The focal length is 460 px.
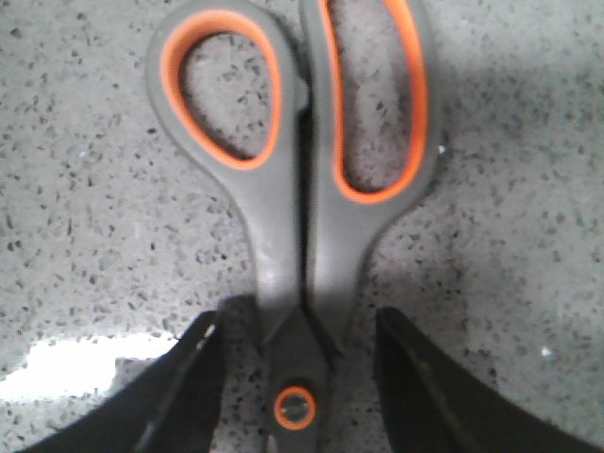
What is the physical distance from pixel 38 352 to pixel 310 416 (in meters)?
0.074

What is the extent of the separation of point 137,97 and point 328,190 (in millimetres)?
61

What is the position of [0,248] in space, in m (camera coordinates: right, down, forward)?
(-0.083, 0.009, 0.127)

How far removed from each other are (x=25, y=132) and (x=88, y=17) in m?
0.037

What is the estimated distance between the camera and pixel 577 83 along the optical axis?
133 mm

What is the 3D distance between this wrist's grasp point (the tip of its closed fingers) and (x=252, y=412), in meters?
0.026

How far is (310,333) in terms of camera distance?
4.62 inches

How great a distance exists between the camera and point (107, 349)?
0.125m

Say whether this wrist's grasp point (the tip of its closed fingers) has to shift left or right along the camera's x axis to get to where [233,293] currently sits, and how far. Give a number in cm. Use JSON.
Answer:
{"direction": "left", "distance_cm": 2.0}

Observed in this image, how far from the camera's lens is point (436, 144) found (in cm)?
12.0

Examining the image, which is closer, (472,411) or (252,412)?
(472,411)

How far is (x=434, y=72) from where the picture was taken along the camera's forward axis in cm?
12.4

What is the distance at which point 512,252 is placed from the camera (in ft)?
0.422

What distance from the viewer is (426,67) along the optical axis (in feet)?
0.400

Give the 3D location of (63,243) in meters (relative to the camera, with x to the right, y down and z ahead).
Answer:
(-0.066, 0.007, 0.127)

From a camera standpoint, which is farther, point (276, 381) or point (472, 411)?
point (276, 381)

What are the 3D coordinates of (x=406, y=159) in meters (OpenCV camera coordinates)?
(0.028, -0.016, 0.129)

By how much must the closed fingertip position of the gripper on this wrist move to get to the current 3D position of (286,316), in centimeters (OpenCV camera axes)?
(-0.6, -0.6, 0.0)

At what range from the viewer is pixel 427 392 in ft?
0.255

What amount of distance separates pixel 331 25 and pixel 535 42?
59 mm

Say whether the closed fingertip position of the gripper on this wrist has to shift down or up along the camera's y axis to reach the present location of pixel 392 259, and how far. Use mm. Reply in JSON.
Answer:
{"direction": "up", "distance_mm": 20}

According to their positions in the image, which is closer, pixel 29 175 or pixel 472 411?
pixel 472 411

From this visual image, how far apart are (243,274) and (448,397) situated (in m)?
0.067

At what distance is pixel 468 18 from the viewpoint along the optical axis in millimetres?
133
